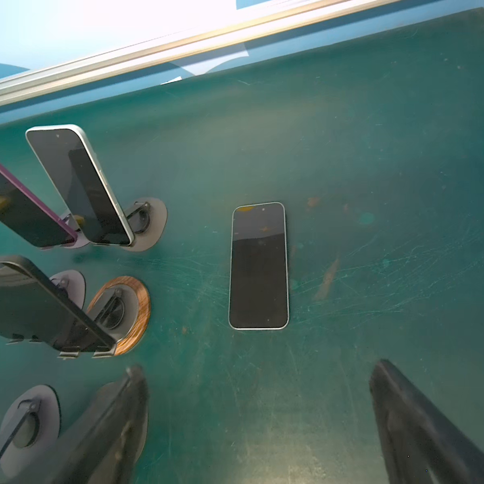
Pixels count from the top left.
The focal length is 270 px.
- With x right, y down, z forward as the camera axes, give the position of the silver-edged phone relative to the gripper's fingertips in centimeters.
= (0.6, 0.1, 24.0)
